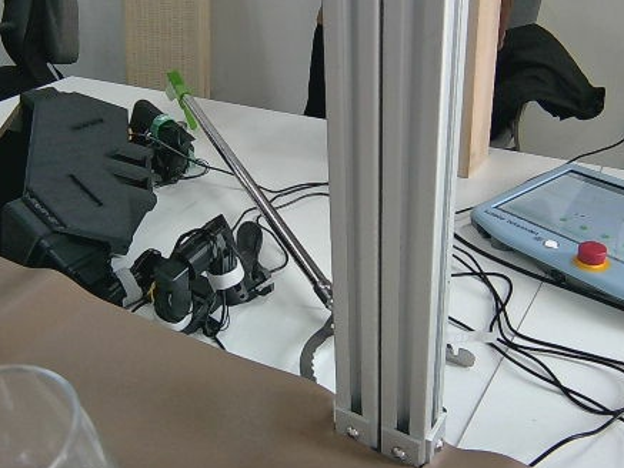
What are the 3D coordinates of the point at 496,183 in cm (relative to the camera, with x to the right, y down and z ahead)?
(27.0, -7.5, 97.9)

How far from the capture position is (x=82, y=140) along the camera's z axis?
79.0 centimetres

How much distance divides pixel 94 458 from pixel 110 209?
0.562m

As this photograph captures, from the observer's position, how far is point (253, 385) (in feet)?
1.607

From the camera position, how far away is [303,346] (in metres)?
0.680

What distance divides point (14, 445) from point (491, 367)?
0.513m

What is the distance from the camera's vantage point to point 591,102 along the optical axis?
6.284ft

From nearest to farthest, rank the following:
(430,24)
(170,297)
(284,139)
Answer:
(430,24) < (170,297) < (284,139)

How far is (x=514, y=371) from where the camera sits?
0.642m

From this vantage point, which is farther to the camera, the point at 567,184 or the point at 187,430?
the point at 567,184

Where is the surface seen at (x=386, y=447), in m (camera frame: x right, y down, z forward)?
(0.047, 0.134, 0.427)

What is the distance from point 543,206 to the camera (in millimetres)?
853

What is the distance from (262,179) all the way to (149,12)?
1.820 meters

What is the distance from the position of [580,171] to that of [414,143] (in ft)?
2.257

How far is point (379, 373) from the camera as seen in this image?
1.337 feet

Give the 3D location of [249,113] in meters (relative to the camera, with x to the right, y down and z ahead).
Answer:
(-0.123, -0.236, 1.278)

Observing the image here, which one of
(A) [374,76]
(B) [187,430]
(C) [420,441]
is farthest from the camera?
(B) [187,430]

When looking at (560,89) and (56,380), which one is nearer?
(56,380)

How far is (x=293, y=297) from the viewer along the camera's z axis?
0.753m

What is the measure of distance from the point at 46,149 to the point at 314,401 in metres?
0.467

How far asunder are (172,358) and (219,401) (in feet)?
0.211

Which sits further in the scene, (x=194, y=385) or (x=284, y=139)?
(x=284, y=139)

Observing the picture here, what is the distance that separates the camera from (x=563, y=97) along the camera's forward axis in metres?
1.838
